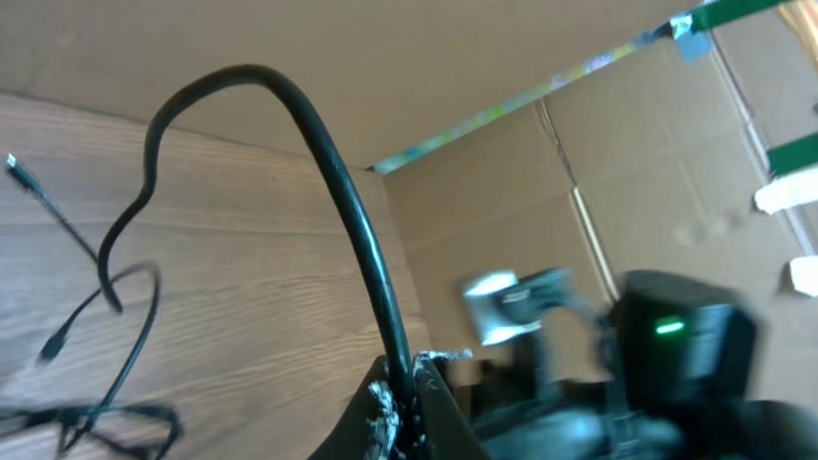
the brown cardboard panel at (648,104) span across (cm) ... 20.9
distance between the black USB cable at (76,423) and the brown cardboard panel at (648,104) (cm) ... 100.0
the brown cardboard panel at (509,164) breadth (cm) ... 20.9
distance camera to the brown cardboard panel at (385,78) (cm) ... 68.4
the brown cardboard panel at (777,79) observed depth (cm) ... 70.1
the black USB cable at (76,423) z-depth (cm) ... 42.6
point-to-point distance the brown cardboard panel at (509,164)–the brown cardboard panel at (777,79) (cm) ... 48.2
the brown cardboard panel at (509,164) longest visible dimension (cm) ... 43.2
